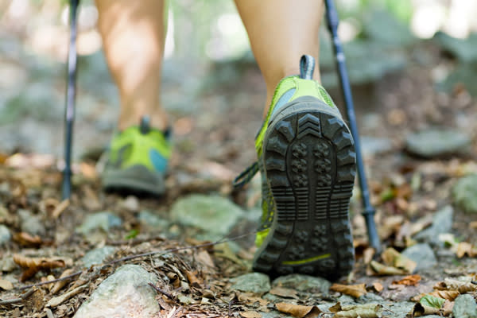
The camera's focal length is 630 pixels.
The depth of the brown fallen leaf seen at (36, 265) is 73 cm.
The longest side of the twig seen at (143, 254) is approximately 28 cm.
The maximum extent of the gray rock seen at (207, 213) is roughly 11 cm.
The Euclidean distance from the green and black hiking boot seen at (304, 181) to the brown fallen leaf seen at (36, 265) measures 33 cm.
